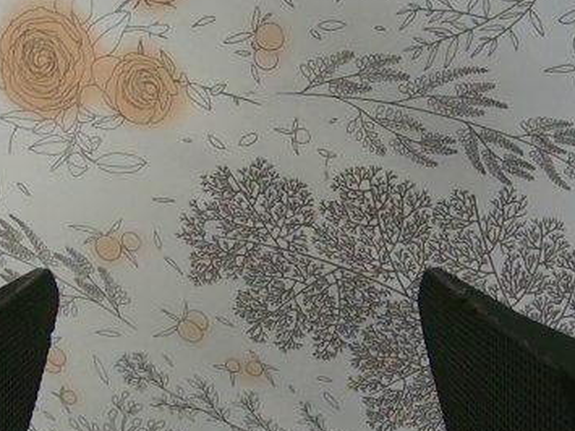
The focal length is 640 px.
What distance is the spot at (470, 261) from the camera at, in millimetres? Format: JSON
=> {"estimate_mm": 233}
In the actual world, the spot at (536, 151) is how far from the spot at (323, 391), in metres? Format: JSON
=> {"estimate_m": 0.122}
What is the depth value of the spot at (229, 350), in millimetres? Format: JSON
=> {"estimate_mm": 260}
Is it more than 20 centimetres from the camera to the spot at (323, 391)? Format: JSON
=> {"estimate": true}
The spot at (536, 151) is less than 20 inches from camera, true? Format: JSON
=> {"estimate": true}
